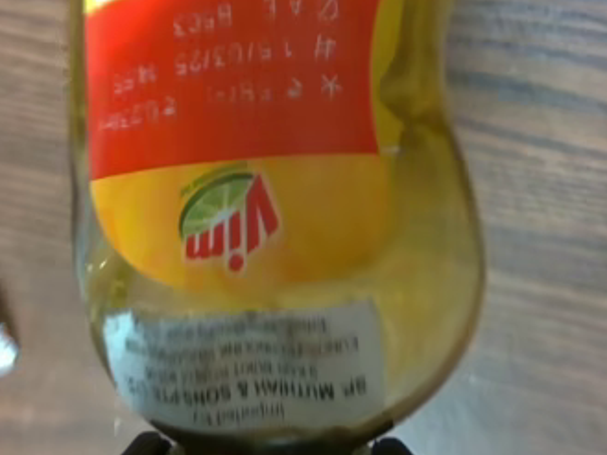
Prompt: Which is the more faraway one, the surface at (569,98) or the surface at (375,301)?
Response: surface at (569,98)

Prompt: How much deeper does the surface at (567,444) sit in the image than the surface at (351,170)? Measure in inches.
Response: 4

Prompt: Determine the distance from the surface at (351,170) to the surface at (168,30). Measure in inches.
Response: 1

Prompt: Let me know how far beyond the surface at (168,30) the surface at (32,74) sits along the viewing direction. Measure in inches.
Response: 3

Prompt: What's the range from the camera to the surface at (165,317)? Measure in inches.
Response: 3

